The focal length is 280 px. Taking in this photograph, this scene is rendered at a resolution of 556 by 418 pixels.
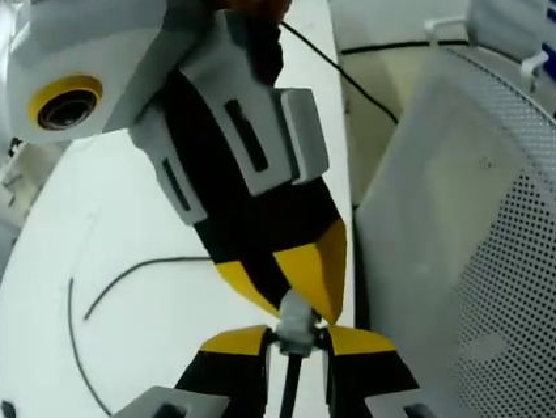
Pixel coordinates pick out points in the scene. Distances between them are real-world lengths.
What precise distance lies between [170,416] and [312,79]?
2.087 feet

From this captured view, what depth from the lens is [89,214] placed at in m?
0.569

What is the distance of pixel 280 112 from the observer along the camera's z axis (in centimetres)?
8.3

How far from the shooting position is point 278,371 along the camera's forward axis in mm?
266

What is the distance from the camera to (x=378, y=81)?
5.982ft

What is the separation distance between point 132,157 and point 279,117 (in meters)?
0.680

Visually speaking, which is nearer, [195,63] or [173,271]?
[195,63]

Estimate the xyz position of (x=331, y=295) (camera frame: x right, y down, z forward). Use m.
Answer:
(0.021, 0.034, 0.104)

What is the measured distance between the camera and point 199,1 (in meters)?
0.073

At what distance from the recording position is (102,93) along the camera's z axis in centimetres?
7.5

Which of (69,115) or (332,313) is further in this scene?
(332,313)

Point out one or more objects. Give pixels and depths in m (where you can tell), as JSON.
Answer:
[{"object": "bench", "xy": [135, 253], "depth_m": 0.437}, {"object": "mesh chair", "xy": [526, 279]}, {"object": "cable gland", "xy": [297, 324]}, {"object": "dark cable", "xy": [287, 416]}]

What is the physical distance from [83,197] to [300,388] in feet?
2.350

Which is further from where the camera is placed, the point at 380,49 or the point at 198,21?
the point at 380,49

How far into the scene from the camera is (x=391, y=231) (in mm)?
258

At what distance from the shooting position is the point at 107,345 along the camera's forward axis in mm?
346

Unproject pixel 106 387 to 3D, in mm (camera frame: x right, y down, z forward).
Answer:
(-269, 274, 302)

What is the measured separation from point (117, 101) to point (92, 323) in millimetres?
465
